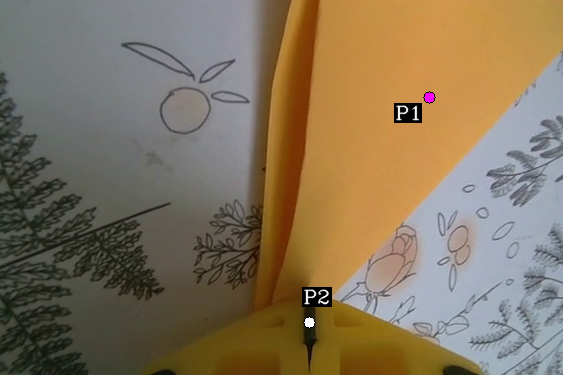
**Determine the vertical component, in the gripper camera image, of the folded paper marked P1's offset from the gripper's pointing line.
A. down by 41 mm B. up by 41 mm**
B

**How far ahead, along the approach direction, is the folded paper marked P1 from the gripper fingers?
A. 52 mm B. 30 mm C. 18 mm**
B

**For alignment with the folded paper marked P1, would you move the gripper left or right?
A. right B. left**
A

